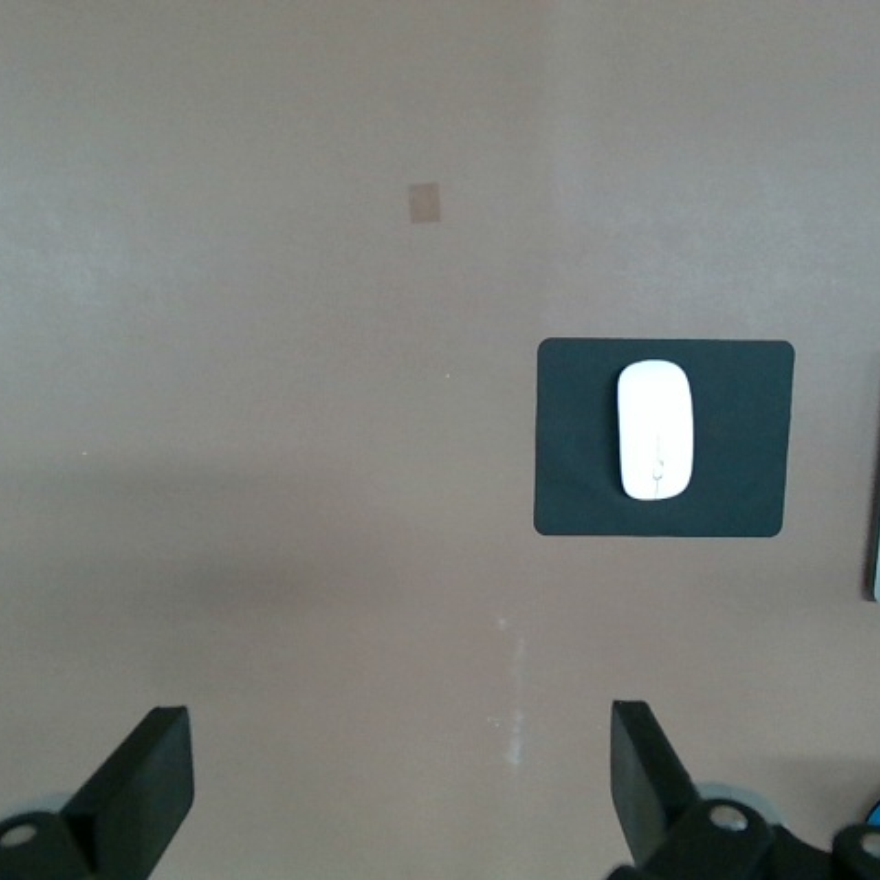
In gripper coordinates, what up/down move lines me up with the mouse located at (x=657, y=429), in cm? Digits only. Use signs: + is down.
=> -4.1
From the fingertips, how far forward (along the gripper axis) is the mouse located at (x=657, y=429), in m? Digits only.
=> 0.403
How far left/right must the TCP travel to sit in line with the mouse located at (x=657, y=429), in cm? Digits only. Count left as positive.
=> -17.4
